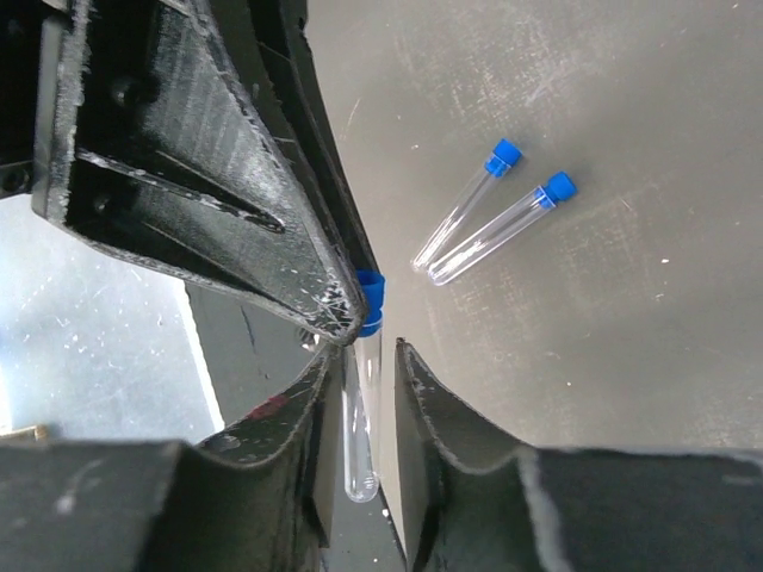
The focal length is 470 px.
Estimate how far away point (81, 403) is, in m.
0.45
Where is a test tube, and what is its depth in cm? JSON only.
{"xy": [541, 199], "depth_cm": 22.8}
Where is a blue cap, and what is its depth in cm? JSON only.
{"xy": [372, 280], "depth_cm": 13.4}
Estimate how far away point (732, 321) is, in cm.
19.7
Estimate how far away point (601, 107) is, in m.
0.22
